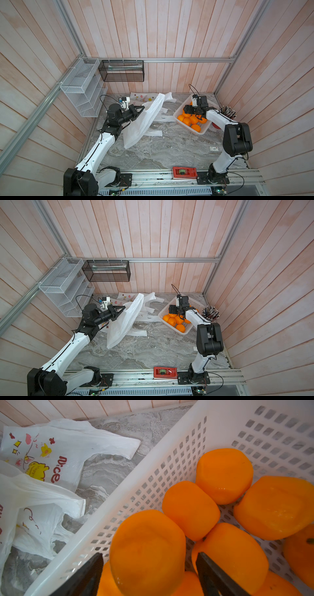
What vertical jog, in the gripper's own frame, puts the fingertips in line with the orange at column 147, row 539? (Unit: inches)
Up: 0.6 inches.
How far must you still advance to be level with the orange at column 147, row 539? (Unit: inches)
0.3 inches.
